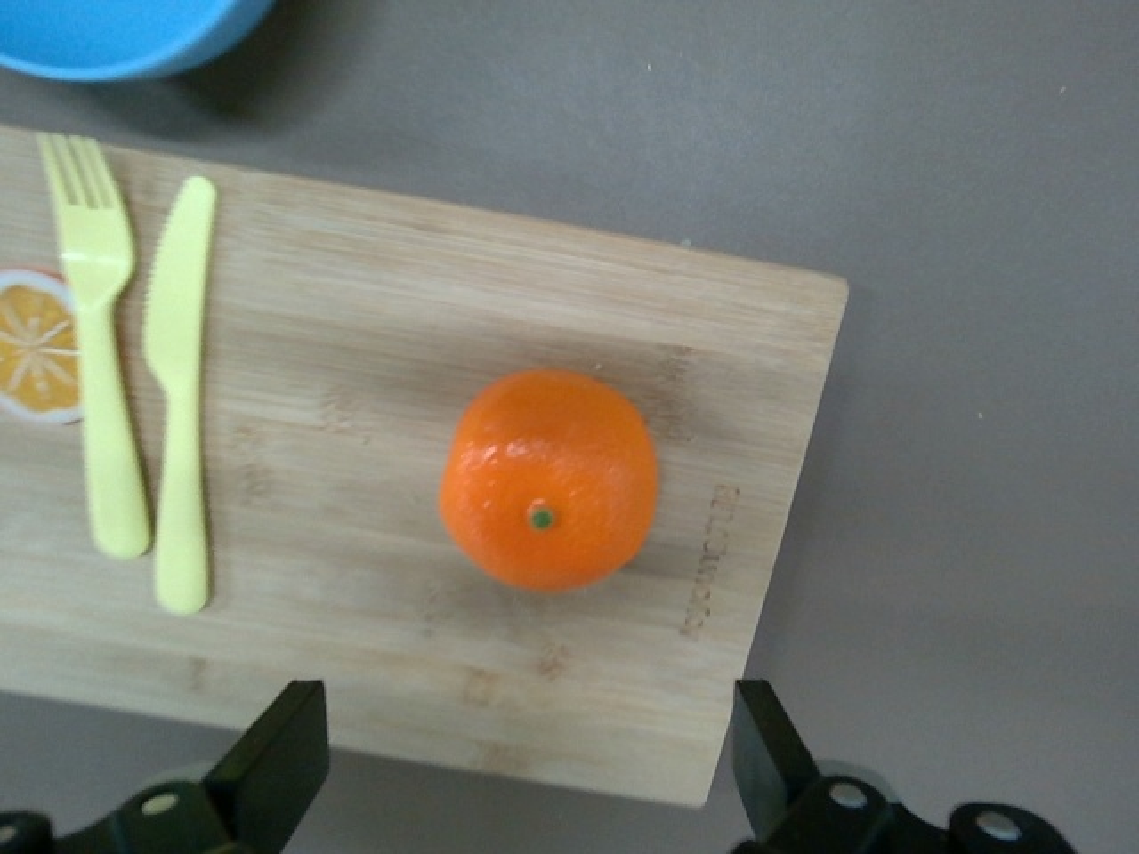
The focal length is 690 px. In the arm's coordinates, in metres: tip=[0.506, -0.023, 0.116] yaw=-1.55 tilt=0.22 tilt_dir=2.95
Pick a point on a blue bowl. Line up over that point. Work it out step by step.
Blue bowl: pixel (61, 40)
Going straight down, the gripper lands at: (550, 576)
Gap right in the image ≈ -0.150 m
Gap up in the image ≈ 0.164 m
Image right, in the arm's axes = (cos(yaw), sin(yaw)) = (cos(-1.55), sin(-1.55)) = (0.021, -1.000)
Image up, in the arm's axes = (-sin(yaw), cos(yaw)) = (1.000, 0.021)
Move = gap right × image right + gap up × image up = -0.150 × (0.021, -1.000) + 0.164 × (1.000, 0.021) = (0.161, 0.153) m
Goal = tip + move = (0.506, -0.023) + (0.161, 0.153) = (0.667, 0.130) m
Distance to move = √(0.161² + 0.153²) = 0.222 m
Lined up already (within 0.02 m)? 0.222 ≥ 0.02, so no
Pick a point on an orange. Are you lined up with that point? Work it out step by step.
Orange: pixel (547, 493)
Going straight down, the gripper lands at: (550, 576)
Gap right in the image ≈ 0.000 m
Gap up in the image ≈ 0.029 m
Image right, in the arm's axes = (cos(yaw), sin(yaw)) = (cos(-1.55), sin(-1.55)) = (0.021, -1.000)
Image up, in the arm's axes = (-sin(yaw), cos(yaw)) = (1.000, 0.021)
Move = gap right × image right + gap up × image up = 0.000 × (0.021, -1.000) + 0.029 × (1.000, 0.021) = (0.029, 0.001) m
Goal = tip + move = (0.506, -0.023) + (0.029, 0.001) = (0.535, -0.022) m
Distance to move = √(0.029² + 0.001²) = 0.029 m
Lined up (within 0.02 m)? 0.029 ≥ 0.02, so no
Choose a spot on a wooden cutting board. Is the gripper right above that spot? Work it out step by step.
Wooden cutting board: pixel (365, 310)
Going straight down, the gripper lands at: (550, 576)
Gap right in the image ≈ -0.070 m
Gap up in the image ≈ 0.077 m
Image right, in the arm's axes = (cos(yaw), sin(yaw)) = (cos(-1.55), sin(-1.55)) = (0.021, -1.000)
Image up, in the arm's axes = (-sin(yaw), cos(yaw)) = (1.000, 0.021)
Move = gap right × image right + gap up × image up = -0.070 × (0.021, -1.000) + 0.077 × (1.000, 0.021) = (0.076, 0.072) m
Goal = tip + move = (0.506, -0.023) + (0.076, 0.072) = (0.582, 0.049) m
Distance to move = √(0.076² + 0.072²) = 0.105 m
Lined up (within 0.02 m)? 0.105 ≥ 0.02, so no
